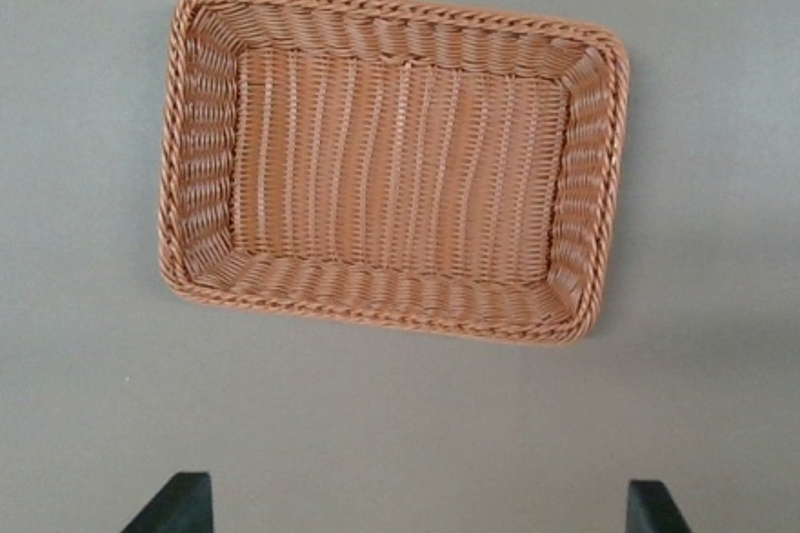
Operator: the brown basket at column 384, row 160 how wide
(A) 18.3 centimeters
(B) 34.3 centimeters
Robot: (B)
